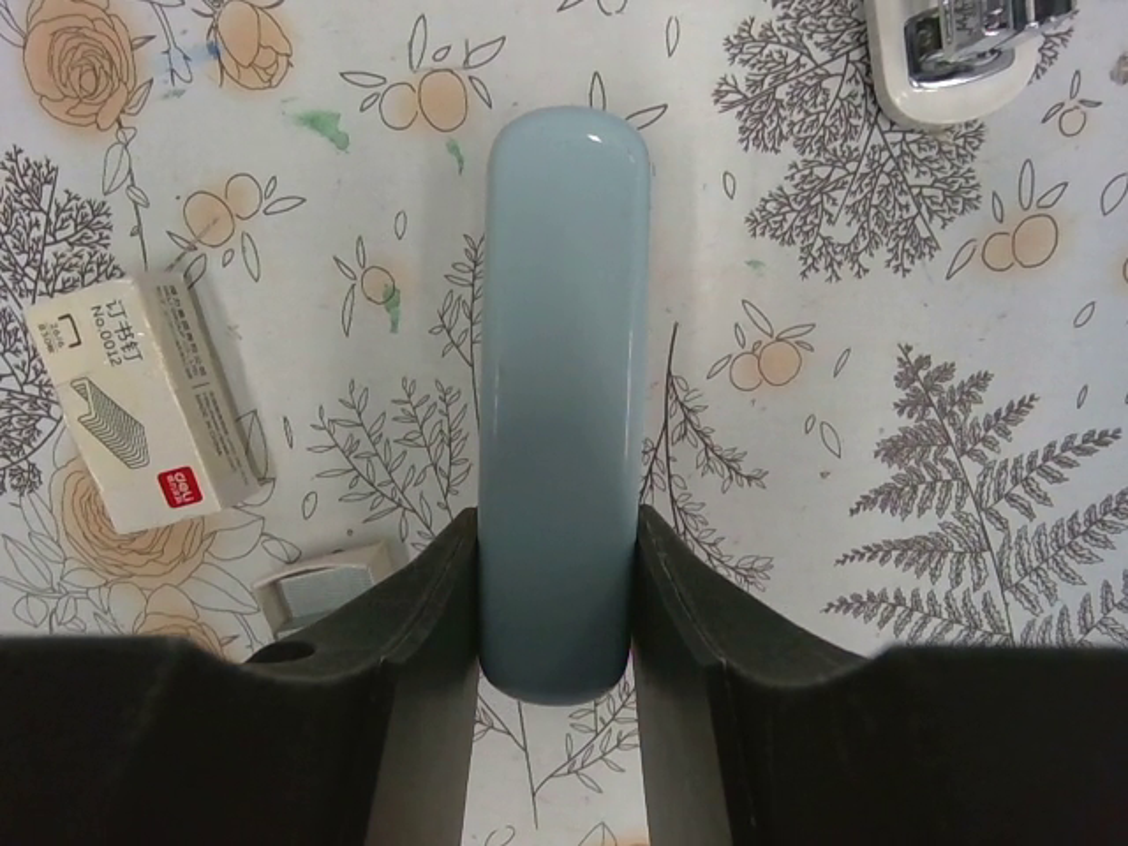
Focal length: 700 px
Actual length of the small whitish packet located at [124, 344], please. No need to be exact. 5cm
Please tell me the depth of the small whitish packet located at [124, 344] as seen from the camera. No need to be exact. 15cm
